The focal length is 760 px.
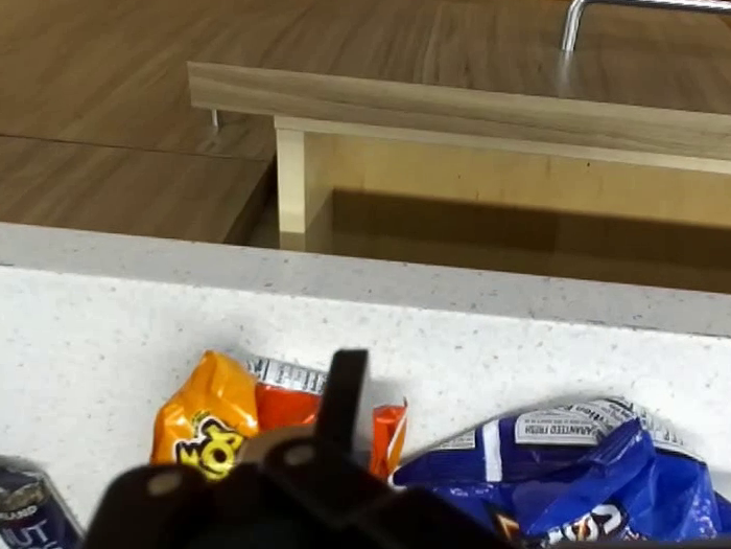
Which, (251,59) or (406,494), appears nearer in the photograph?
(406,494)

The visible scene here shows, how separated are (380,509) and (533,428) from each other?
24.3cm

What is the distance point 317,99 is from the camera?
32.6 centimetres

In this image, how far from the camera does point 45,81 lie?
2.044 ft

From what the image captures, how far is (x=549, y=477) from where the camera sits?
0.308 m

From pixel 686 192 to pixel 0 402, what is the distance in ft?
1.252

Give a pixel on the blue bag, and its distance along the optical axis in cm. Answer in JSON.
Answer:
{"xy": [593, 480], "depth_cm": 29.6}

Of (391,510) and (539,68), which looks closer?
(391,510)

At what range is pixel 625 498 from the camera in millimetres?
313

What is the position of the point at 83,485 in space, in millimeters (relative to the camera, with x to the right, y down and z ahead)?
(-144, 108, 403)

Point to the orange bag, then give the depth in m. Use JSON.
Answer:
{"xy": [209, 420], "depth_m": 0.305}

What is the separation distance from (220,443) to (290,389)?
0.126 feet

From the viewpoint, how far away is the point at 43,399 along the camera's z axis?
37.4 cm

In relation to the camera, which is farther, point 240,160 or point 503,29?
point 240,160

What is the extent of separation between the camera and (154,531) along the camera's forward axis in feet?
0.321

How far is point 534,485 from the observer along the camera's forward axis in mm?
313

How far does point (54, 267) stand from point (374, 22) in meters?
0.194

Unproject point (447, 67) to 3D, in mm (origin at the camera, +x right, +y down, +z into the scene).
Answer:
(37, -91, 336)

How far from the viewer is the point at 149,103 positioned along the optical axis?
23.39 inches
